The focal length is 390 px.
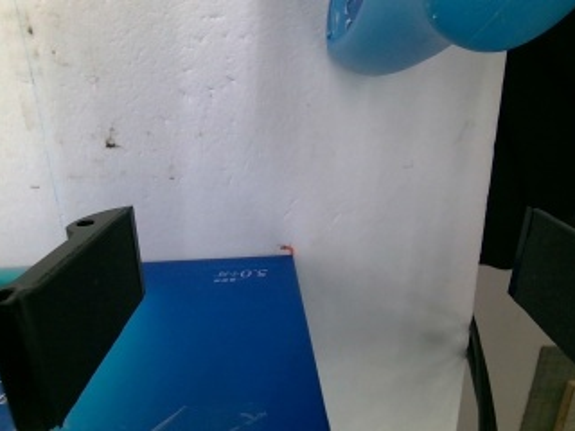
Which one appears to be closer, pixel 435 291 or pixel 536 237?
pixel 536 237

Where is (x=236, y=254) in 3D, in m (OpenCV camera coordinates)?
(-0.036, 0.027, 0.277)

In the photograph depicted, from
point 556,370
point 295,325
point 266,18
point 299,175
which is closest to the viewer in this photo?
point 295,325

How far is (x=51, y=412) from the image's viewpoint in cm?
6.5

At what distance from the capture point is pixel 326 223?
27.5 cm

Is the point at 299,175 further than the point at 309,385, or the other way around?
the point at 299,175

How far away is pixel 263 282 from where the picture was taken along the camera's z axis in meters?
0.238

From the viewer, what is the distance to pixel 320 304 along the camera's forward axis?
29.3 cm

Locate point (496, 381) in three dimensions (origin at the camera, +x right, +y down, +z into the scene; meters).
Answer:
(0.620, 0.492, 1.139)

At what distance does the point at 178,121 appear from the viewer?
9.77 inches

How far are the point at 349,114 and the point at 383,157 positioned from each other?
3.8cm

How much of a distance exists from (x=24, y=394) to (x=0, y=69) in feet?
0.796

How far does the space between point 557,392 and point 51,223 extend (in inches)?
56.21

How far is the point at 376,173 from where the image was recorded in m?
0.268

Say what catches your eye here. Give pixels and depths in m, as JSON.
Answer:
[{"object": "bottle", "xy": [439, 29], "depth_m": 0.111}]

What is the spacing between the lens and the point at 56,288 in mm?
67

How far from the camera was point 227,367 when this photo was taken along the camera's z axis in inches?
6.49
